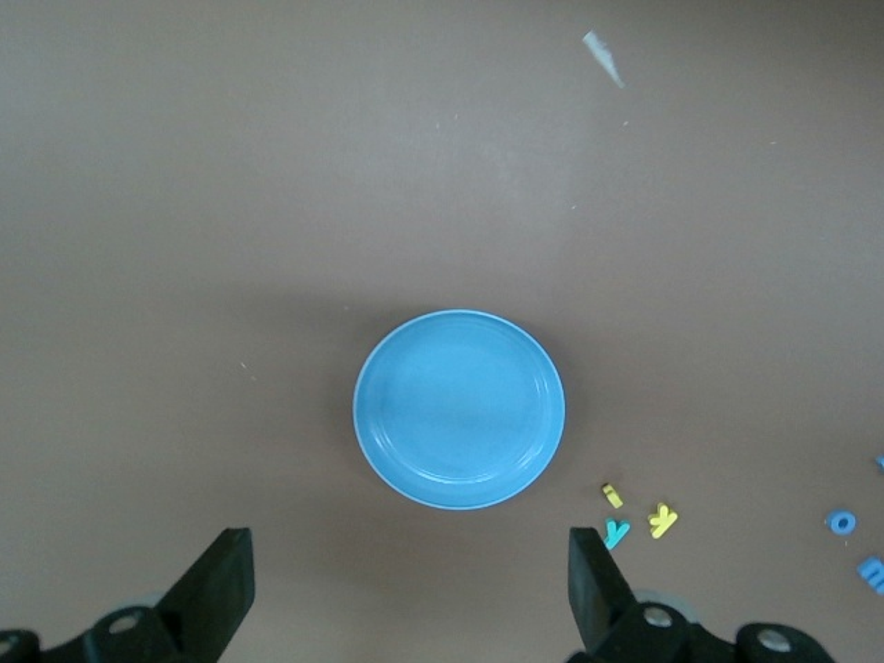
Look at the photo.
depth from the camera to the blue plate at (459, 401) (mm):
520
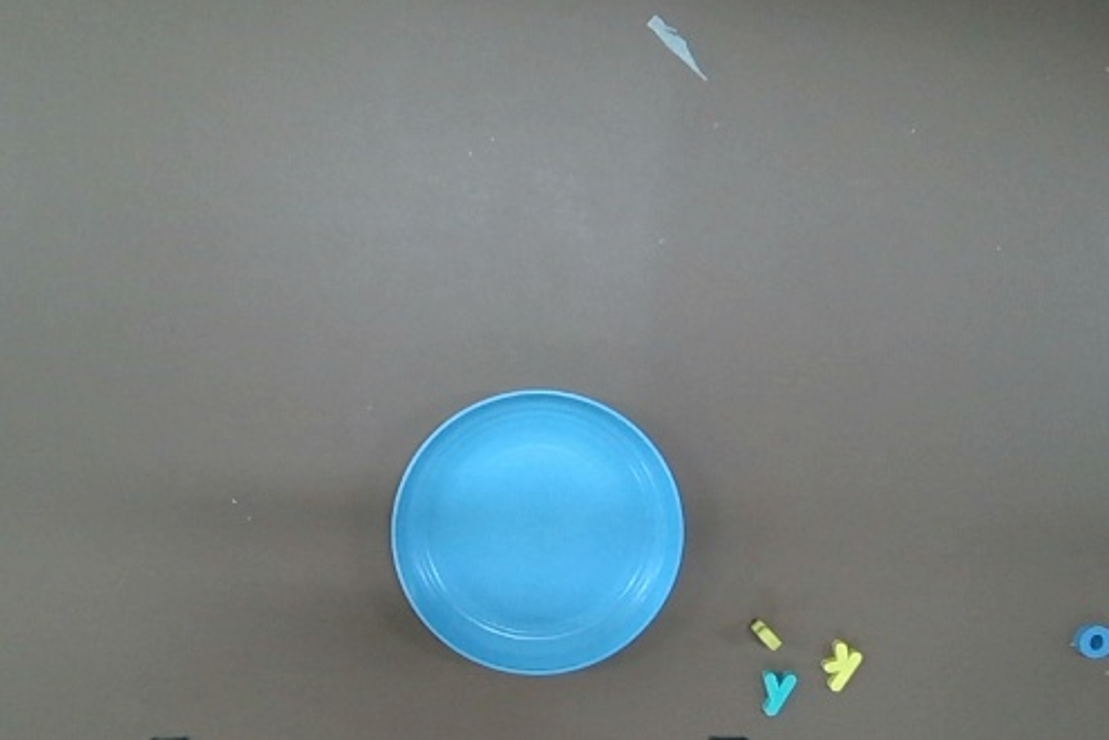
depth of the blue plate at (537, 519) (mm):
606
